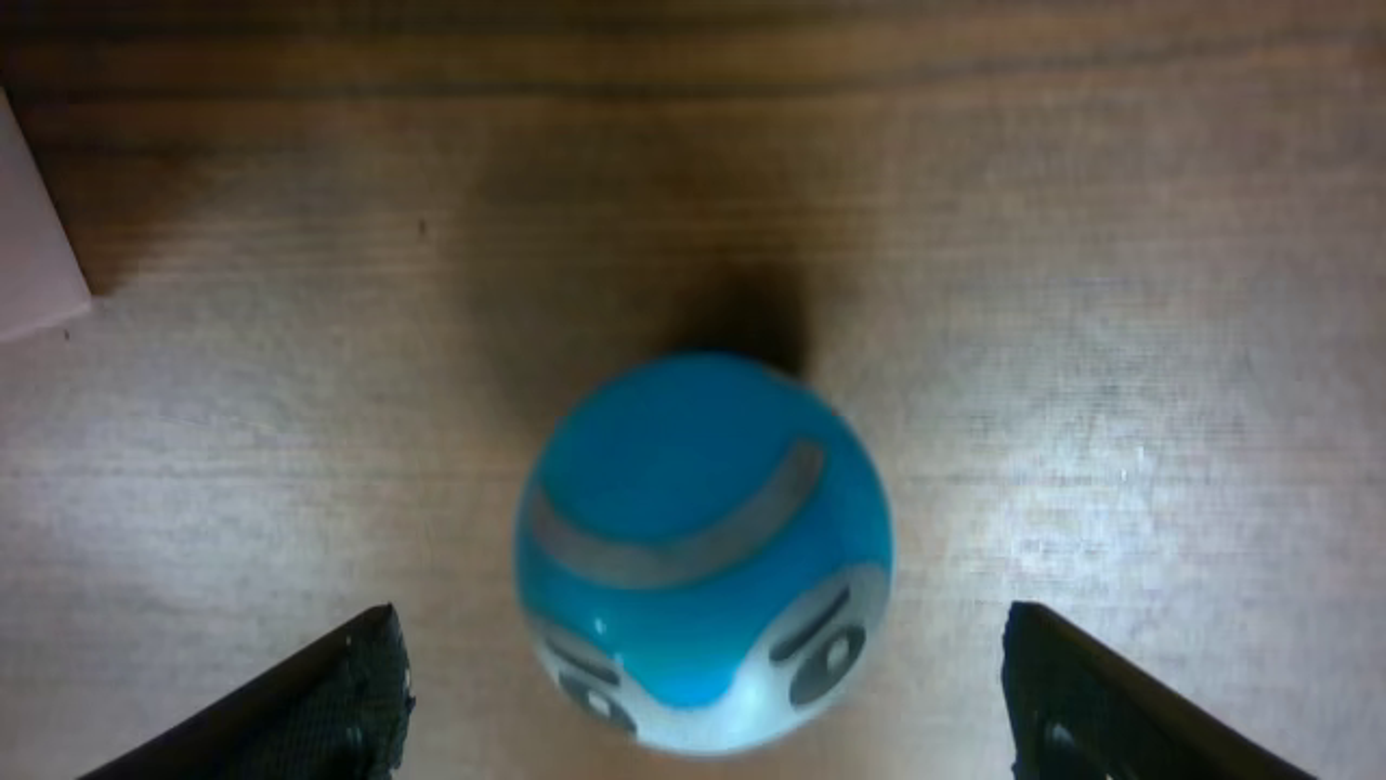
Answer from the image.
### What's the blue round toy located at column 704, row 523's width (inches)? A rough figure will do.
2 in

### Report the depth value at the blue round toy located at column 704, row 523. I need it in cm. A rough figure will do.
9 cm

